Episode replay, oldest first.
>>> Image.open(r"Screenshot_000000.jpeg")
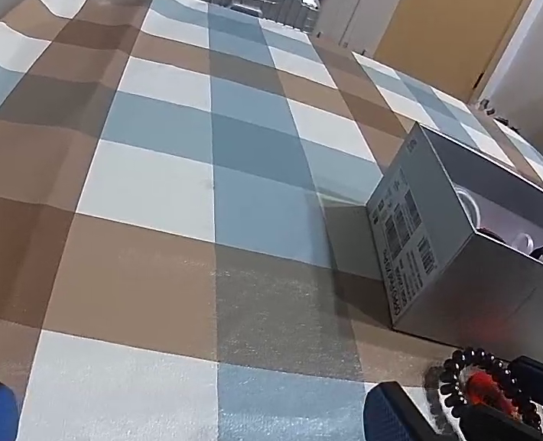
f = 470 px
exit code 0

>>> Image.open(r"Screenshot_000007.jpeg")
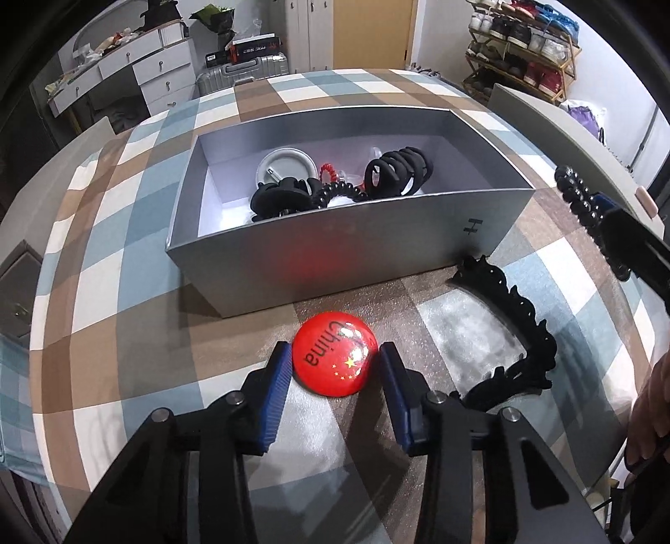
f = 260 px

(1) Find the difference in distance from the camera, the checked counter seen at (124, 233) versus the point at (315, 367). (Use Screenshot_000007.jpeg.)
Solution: about 0.055 m
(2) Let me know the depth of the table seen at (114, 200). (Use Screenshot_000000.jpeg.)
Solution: about 0.207 m
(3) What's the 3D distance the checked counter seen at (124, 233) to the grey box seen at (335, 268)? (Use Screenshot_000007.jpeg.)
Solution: about 0.198 m
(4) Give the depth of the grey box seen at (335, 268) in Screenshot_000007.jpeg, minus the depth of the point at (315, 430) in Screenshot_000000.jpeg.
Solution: -0.037 m
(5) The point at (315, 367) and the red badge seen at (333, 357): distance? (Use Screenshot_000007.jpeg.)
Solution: about 0.009 m
